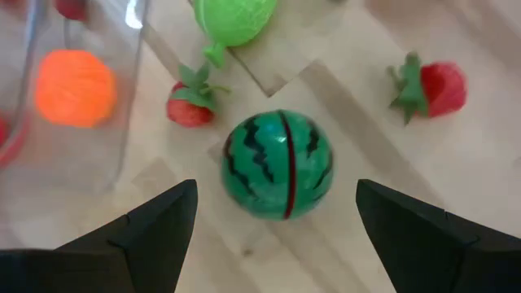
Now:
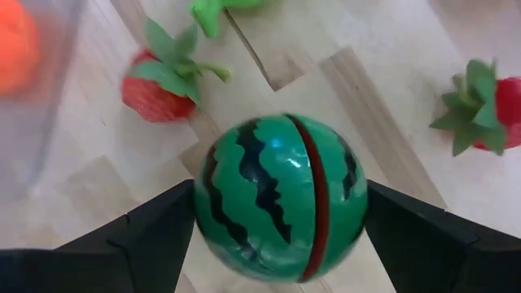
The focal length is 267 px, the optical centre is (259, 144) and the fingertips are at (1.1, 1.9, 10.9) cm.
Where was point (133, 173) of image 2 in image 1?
[178, 166]
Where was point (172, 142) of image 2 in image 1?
[202, 141]
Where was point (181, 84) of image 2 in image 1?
[202, 100]
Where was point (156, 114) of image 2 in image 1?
[189, 122]
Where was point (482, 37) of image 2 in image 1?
[418, 34]
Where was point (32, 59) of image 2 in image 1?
[114, 98]
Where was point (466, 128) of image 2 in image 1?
[410, 104]
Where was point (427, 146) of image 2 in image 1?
[389, 123]
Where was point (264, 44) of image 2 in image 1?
[258, 66]
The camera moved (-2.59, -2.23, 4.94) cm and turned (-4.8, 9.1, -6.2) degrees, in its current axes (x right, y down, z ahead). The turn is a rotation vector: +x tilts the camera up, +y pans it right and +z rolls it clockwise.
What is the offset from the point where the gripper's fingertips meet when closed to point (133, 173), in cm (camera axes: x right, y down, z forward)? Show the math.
Match in image 1: (178, 166)
Lens distortion: small
With the camera's turn undone = (178, 166) rotated by (4.8, -9.1, 6.2) degrees = (128, 132)
Shift in y = 132 - 173 = -41 px
Pixels from centre = 132 - 144 = -12 px
Depth = (focal length * move down - pixels from centre * move ahead) / shift = (267 * (-2.23) - (-12) * 4.94) / (-41) = (-595.41 - (-59.28)) / (-41) = -536.13 / (-41) = 13.1 cm
Right of the camera = (x - centre x) * depth / focal length = (133 - 259) * 13.1 / 267 = -6.2 cm
Down from the camera = (y - centre y) * depth / focal length = (173 - 144) * 13.1 / 267 = 1.4 cm
From the fingertips = (right, down, depth) - fingertips = (-6.2, 1.4, 13.1) - (1.1, 1.9, 10.9) = (-7.3, -0.5, 2.2) cm
Between the fingers? no
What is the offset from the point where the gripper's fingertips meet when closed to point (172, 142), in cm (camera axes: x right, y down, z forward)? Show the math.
Match in image 1: (202, 141)
Lens distortion: small
With the camera's turn undone = (202, 141) rotated by (4.8, -9.1, 6.2) degrees = (157, 109)
Shift in y = 109 - 142 = -33 px
Pixels from centre = 109 - 144 = -35 px
Depth = (focal length * move down - pixels from centre * move ahead) / shift = (267 * (-2.23) - (-35) * 4.94) / (-33) = (-595.41 - (-172.9)) / (-33) = -422.51 / (-33) = 12.8 cm
Right of the camera = (x - centre x) * depth / focal length = (172 - 259) * 12.8 / 267 = -4.2 cm
Down from the camera = (y - centre y) * depth / focal length = (142 - 144) * 12.8 / 267 = -0.1 cm
From the fingertips = (right, down, depth) - fingertips = (-4.2, -0.1, 12.8) - (1.1, 1.9, 10.9) = (-5.3, -2.0, 1.9) cm
Between the fingers? no
